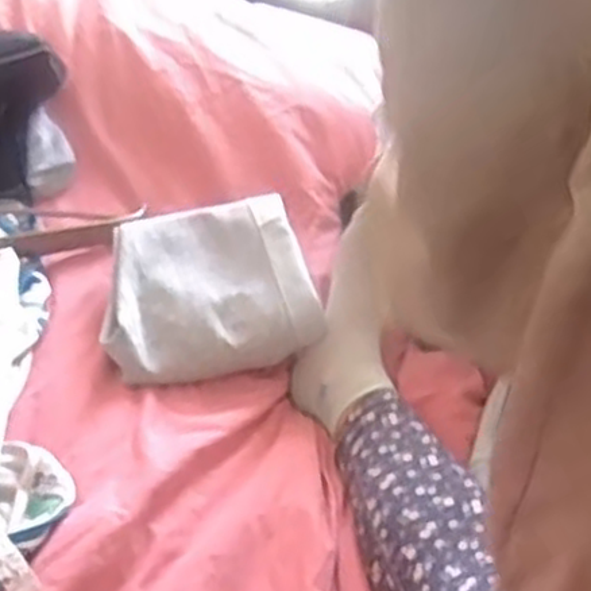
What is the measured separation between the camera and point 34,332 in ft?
2.992

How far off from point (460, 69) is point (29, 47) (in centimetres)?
86.5

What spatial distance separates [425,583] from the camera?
0.656 m

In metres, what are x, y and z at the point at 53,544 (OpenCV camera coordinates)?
(-0.185, 0.190, 0.683)

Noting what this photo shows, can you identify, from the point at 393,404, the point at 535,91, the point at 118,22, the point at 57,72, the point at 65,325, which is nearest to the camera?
the point at 535,91

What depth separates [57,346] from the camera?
35.67 inches

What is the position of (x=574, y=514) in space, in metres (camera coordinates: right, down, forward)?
(0.135, 0.107, 0.451)

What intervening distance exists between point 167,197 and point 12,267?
240 mm

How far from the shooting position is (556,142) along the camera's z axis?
337 millimetres

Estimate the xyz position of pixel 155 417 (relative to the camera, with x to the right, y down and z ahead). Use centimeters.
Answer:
(-12.8, 11.2, 83.6)

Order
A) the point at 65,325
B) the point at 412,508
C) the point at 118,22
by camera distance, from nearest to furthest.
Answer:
the point at 412,508
the point at 65,325
the point at 118,22

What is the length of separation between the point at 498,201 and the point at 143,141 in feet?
2.820

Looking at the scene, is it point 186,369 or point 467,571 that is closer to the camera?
point 467,571

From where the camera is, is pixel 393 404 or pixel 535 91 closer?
pixel 535 91

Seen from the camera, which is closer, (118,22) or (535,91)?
(535,91)

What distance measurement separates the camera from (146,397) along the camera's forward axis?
0.862m

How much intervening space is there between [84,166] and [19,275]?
0.252m

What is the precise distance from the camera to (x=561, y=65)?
316 millimetres

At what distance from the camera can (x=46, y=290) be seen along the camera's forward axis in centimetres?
96.3

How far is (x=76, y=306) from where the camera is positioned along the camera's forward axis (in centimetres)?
96.2

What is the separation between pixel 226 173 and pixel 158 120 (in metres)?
0.118

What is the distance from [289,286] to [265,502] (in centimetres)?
23.2

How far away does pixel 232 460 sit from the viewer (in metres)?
0.817
